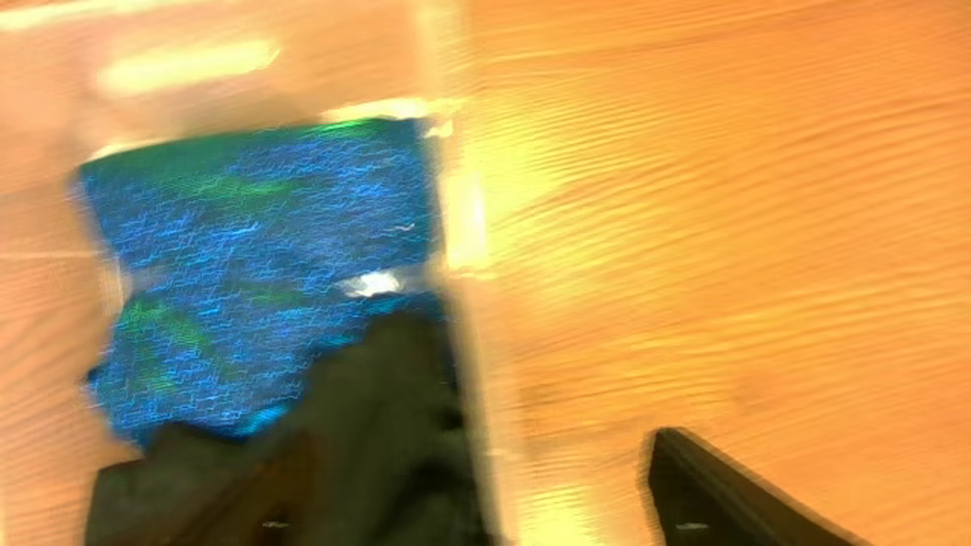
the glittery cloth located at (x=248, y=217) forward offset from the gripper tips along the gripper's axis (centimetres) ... 21.2
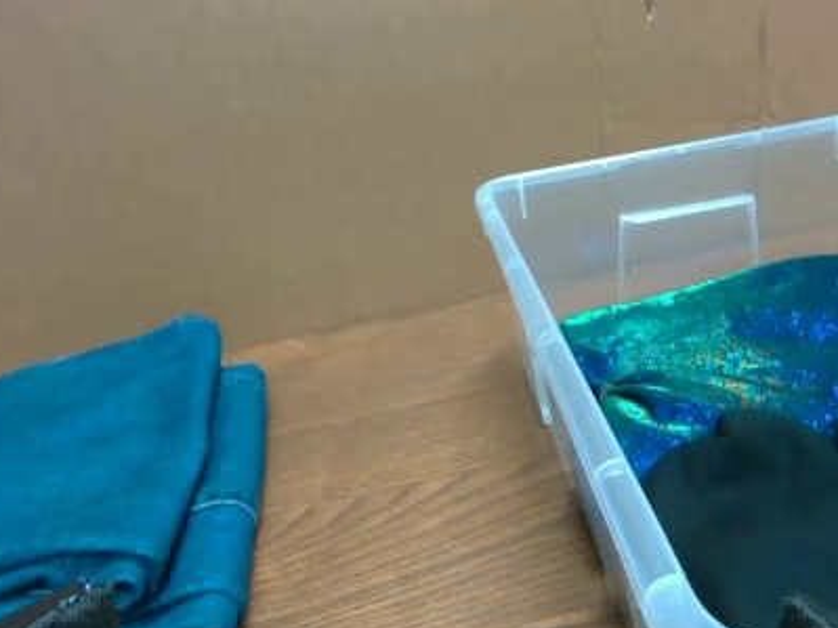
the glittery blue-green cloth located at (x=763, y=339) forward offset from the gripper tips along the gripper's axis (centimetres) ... 27.5
